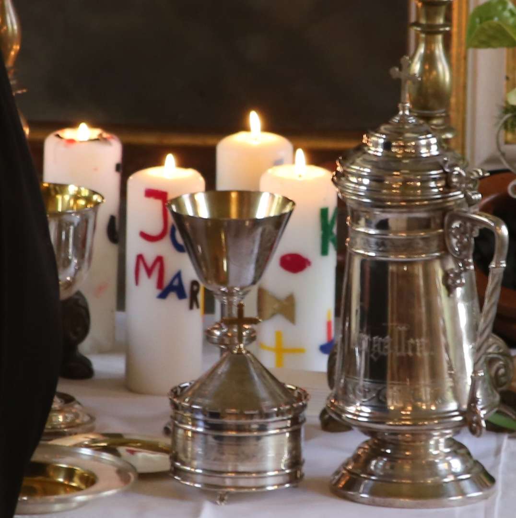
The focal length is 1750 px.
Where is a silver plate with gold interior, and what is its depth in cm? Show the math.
Position in the image: (126, 448)
Edge pixels: (50, 441), (169, 458)
Span in the image = √((169 - 50)² + (458 - 441)²) = 120 px
Physical span ≈ 10.1 cm
Depth = focal length · physical span / span in the image = 1750 · 10.1 / 120 = 147.3 cm
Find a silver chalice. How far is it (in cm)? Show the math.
Position in the image: (72, 274)
Edge pixels: (65, 433), (72, 185)
Span in the image = √((72 - 65)² + (433 - 185)²) = 248 px
Physical span ≈ 21.4 cm
Depth = focal length · physical span / span in the image = 1750 · 21.4 / 248 = 151.0 cm
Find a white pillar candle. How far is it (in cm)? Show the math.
Position in the image: (160, 285)
Edge pixels: (162, 394), (167, 156)
Span in the image = √((167 - 162)² + (394 - 156)²) = 238 px
Physical span ≈ 21.8 cm
Depth = focal length · physical span / span in the image = 1750 · 21.8 / 238 = 160.3 cm
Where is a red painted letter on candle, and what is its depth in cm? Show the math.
Position in the image: (163, 214)
Edge pixels: (155, 241), (159, 190)
Span in the image = √((159 - 155)² + (241 - 190)²) = 51 px
Physical span ≈ 4.6 cm
Depth = focal length · physical span / span in the image = 1750 · 4.6 / 51 = 157.8 cm
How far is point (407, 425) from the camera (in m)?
1.35
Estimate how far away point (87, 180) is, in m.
1.71
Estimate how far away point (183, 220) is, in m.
1.35
